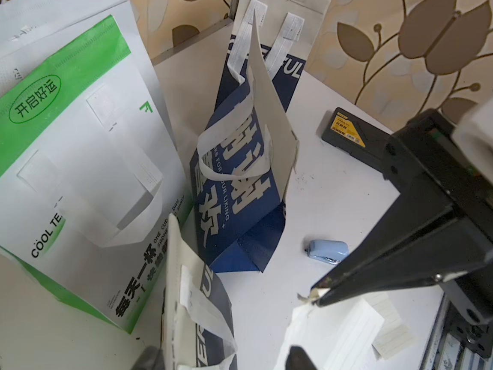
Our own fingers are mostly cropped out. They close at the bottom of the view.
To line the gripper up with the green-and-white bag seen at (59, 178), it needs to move 14 cm to the left.
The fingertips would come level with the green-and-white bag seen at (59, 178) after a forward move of 16 cm.
